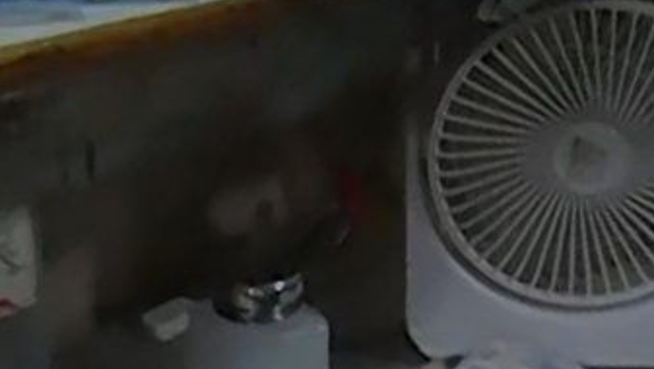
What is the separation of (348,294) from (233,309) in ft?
0.518

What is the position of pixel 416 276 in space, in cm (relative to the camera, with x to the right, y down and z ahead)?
(4.9, 5.0, 66.1)

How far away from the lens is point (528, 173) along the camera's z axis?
63.2 cm

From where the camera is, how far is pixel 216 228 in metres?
0.824

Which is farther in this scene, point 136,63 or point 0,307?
point 0,307

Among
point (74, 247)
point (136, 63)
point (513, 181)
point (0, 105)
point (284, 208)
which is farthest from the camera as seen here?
point (284, 208)

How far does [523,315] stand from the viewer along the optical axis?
656 millimetres

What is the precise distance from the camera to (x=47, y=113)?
1.119ft

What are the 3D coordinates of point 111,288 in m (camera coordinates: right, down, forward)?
(-0.134, 0.064, 0.766)

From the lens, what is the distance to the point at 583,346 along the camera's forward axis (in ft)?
2.178

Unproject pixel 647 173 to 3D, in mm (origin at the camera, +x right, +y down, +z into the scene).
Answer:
(169, -5, 632)

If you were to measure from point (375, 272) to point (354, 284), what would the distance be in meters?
0.019

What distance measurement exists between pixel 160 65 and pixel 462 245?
0.315 m

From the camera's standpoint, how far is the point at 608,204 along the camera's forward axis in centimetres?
63.5

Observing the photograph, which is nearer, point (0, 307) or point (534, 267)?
point (0, 307)

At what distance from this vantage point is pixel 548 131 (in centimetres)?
61.9

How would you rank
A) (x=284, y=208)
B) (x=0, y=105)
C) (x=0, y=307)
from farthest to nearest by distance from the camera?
1. (x=284, y=208)
2. (x=0, y=307)
3. (x=0, y=105)

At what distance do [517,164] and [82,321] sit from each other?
293mm

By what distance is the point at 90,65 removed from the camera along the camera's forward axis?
345 millimetres

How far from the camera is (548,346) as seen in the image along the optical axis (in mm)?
659

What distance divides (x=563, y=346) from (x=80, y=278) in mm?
291

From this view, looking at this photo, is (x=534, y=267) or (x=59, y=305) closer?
(x=534, y=267)

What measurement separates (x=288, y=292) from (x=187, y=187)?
0.805 feet
